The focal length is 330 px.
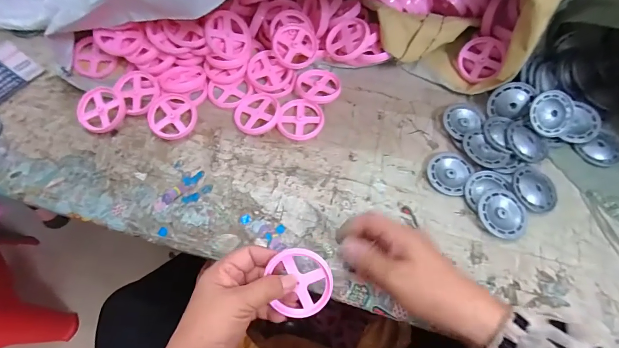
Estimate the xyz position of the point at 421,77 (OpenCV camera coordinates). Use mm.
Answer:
(170, -147, 496)

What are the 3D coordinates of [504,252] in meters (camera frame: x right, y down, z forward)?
(0.219, 0.088, 0.367)

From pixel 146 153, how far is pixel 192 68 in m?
0.15

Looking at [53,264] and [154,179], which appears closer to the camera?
[154,179]

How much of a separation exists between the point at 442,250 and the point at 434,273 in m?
0.12

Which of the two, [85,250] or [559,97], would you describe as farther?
[85,250]

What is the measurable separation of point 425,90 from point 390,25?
0.11 metres

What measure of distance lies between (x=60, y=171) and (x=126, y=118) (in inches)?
4.32

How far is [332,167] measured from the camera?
1.398 ft

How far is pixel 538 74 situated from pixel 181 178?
48.6 cm

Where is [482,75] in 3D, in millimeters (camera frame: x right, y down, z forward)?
(255, -146, 481)

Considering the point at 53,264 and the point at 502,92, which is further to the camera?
the point at 53,264

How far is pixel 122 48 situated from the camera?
471mm

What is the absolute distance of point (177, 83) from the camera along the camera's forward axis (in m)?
0.48

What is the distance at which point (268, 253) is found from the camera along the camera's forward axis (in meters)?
0.32

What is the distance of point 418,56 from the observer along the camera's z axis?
471mm

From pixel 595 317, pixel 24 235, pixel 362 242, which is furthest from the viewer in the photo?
pixel 24 235

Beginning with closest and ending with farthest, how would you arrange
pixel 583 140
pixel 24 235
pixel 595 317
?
pixel 595 317 → pixel 583 140 → pixel 24 235

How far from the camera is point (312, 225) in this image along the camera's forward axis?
1.271 ft

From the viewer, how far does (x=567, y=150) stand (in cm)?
42.8

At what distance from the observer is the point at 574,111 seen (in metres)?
0.43

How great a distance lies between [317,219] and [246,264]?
11.3 cm

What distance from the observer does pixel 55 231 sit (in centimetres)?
120.4
